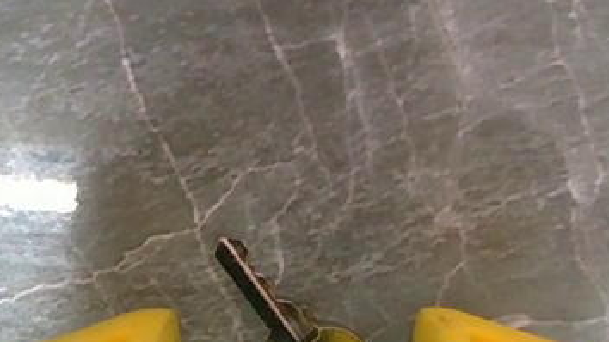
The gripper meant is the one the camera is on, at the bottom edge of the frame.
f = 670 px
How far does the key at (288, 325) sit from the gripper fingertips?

approx 0.4 cm

